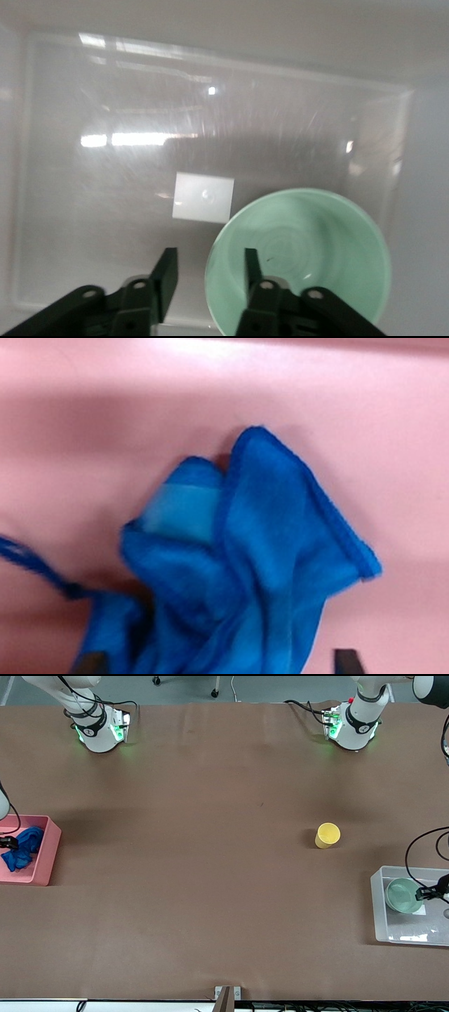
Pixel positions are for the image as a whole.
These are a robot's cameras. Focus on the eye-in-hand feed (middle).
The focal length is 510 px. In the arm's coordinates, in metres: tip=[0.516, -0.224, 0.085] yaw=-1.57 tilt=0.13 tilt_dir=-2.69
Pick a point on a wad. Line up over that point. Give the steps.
Wad: pixel (239, 587)
Spot straight below the gripper: (219, 591)
Offset right in the picture ~ 0.008 m
Offset up in the picture ~ 0.001 m
Picture right, in the arm's axes = (cos(yaw), sin(yaw)) = (cos(-1.57), sin(-1.57)) = (0.001, -1.000)
Picture up, in the arm's axes = (-sin(yaw), cos(yaw)) = (1.000, 0.001)
Move = offset right * picture right + offset up * picture up = 0.008 * (0.001, -1.000) + 0.001 * (1.000, 0.001) = (0.001, -0.008) m
Target = tip + move = (0.516, -0.224) + (0.001, -0.008) = (0.517, -0.232) m
Distance to move = sqrt(0.001**2 + (-0.008)**2) = 0.008 m
Lined up already (within 0.02 m)? 0.008 < 0.02, so yes
